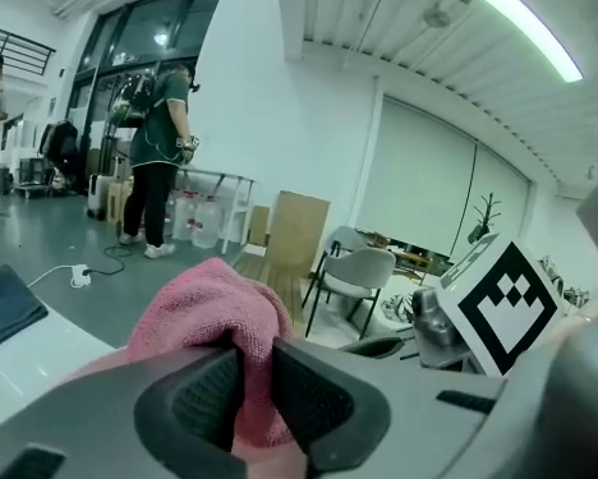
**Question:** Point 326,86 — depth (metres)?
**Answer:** 2.126 m

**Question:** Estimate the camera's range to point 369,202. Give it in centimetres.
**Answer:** 254.8 cm

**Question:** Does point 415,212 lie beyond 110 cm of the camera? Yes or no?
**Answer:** Yes

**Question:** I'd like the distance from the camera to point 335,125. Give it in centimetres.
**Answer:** 223.4 cm

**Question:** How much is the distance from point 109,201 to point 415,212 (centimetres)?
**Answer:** 385.6 cm

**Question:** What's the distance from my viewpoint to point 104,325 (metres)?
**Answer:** 0.521 m

